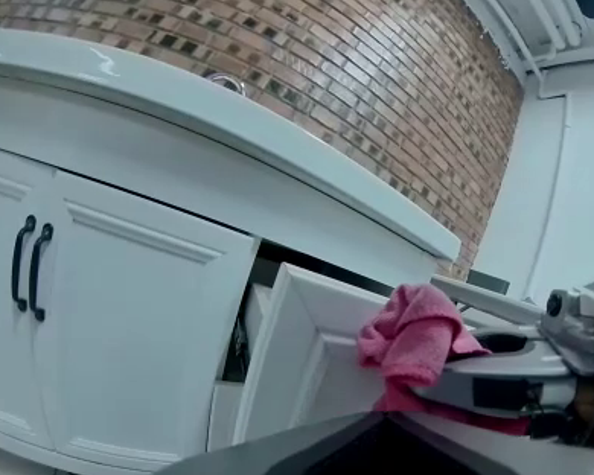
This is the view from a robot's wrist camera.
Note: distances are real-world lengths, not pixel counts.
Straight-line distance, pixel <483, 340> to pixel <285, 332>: 145 mm.
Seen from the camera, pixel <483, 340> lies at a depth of 119 mm.
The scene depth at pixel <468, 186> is 1023 mm.
